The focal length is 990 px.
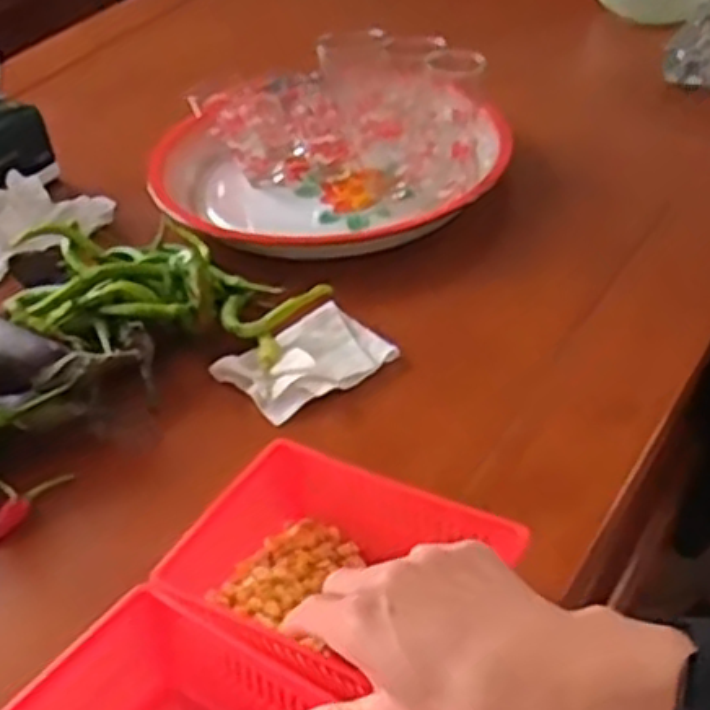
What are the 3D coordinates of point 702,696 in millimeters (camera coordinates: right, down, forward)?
(123, 121, 334)

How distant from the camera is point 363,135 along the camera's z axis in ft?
2.933

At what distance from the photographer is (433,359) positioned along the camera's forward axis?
689mm

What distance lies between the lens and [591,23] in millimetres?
1178

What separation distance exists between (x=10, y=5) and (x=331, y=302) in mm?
1537

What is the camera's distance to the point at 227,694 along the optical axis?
1.603ft

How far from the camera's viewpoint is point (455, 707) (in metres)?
0.356

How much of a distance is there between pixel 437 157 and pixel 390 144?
60 millimetres

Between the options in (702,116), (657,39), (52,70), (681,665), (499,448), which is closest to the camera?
(681,665)

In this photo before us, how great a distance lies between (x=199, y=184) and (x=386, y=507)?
1.691ft

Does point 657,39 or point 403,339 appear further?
point 657,39

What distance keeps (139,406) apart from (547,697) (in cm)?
40.1

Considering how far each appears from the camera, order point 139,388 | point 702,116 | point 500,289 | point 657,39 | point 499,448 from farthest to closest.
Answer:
point 657,39 > point 702,116 > point 500,289 > point 139,388 > point 499,448

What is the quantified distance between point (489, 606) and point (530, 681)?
36 mm

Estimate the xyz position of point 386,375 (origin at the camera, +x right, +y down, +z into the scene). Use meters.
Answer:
(0.022, 0.015, 0.679)

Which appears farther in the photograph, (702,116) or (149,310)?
(702,116)

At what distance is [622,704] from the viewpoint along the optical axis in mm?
336

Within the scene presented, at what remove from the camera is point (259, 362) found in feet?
2.247

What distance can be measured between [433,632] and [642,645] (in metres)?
0.078

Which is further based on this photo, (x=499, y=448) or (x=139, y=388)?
(x=139, y=388)

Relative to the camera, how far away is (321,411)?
0.653m

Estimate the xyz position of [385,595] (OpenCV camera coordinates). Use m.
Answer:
(0.012, 0.096, 0.385)

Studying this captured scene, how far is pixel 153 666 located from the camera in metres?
0.485
